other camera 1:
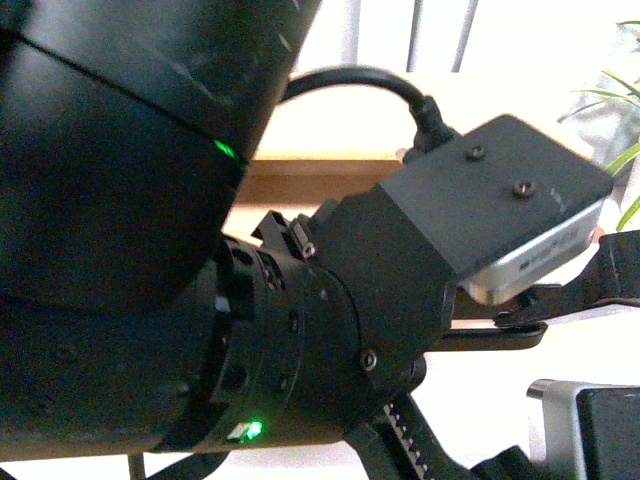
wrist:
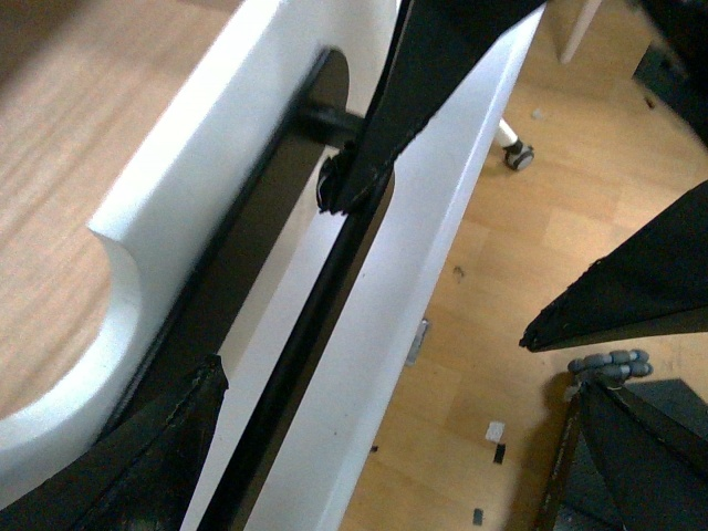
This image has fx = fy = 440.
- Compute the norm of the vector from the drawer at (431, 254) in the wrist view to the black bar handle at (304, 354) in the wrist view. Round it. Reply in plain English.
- distance from the drawer at (431, 254) in the wrist view to the black bar handle at (304, 354) in the wrist view is roughly 19 centimeters
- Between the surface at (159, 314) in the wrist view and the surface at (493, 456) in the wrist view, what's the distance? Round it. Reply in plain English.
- The direct distance between the surface at (159, 314) in the wrist view and the surface at (493, 456) in the wrist view works out to 90 centimeters.
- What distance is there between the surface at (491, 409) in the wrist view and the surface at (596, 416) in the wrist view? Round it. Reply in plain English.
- The actual distance between the surface at (491, 409) in the wrist view and the surface at (596, 416) in the wrist view is close to 87 centimeters.
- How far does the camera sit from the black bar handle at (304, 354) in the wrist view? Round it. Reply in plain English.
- By my estimate, the black bar handle at (304, 354) in the wrist view is 11 centimeters from the camera.
